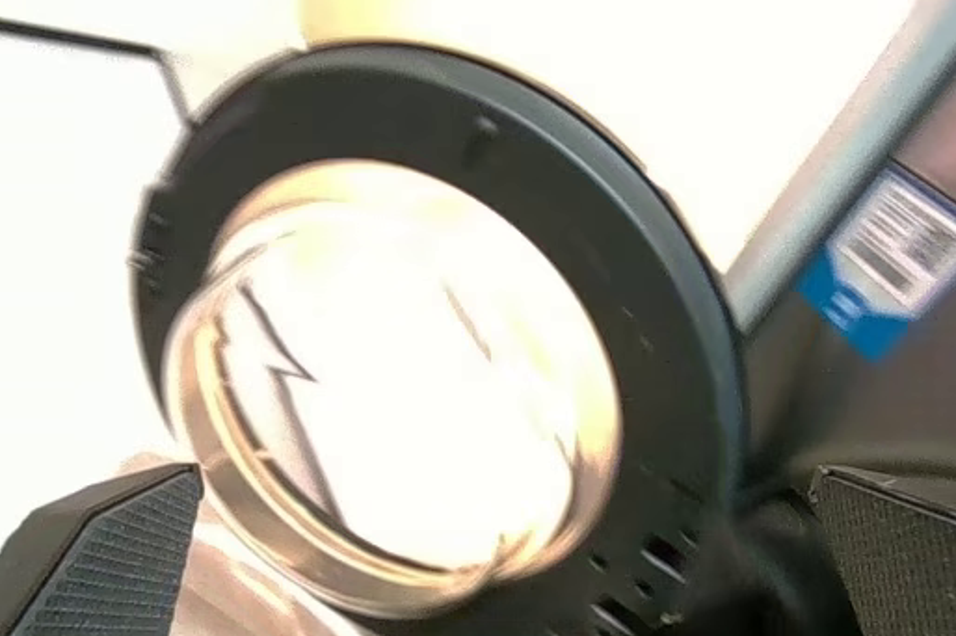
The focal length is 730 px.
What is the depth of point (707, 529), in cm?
37.0
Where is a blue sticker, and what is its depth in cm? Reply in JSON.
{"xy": [850, 285], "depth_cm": 35.5}
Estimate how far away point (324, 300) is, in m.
0.402
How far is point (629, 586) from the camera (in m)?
0.410
